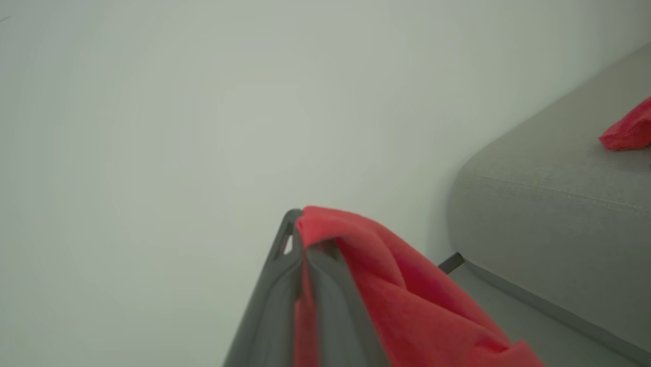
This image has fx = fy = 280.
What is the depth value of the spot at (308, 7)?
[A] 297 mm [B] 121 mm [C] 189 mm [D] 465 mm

D

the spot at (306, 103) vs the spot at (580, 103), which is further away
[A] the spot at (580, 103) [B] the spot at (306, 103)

A

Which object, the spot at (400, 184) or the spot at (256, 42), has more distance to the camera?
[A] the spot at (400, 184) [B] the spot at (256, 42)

A

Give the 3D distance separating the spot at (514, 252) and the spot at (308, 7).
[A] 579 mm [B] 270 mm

A

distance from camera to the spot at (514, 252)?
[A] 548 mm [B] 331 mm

A

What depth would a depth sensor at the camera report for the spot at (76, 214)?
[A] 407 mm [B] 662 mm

A

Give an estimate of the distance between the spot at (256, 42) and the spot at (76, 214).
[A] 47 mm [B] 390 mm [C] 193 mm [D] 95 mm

B

